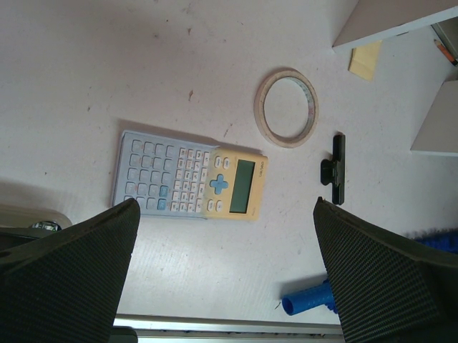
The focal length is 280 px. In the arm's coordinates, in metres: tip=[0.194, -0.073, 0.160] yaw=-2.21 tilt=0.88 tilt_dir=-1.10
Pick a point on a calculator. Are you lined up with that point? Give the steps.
Calculator: pixel (177, 178)
Spot straight below the gripper: (158, 174)
Gap right in the picture ≈ 0.017 m
Gap up in the picture ≈ -0.005 m
Picture right, in the arm's axes = (cos(yaw), sin(yaw)) = (cos(-2.21), sin(-2.21)) = (-0.597, -0.803)
Picture up, in the arm's axes = (-sin(yaw), cos(yaw)) = (0.803, -0.597)
Move = gap right × picture right + gap up × picture up = 0.017 × (-0.597, -0.803) + (-0.005) × (0.803, -0.597) = (-0.014, -0.011) m
Target = tip + move = (0.194, -0.073) + (-0.014, -0.011) = (0.180, -0.084) m
Length of the move = √((-0.014)² + (-0.011)²) = 0.018 m
Lined up (within 0.02 m)? 0.018 < 0.02, so yes
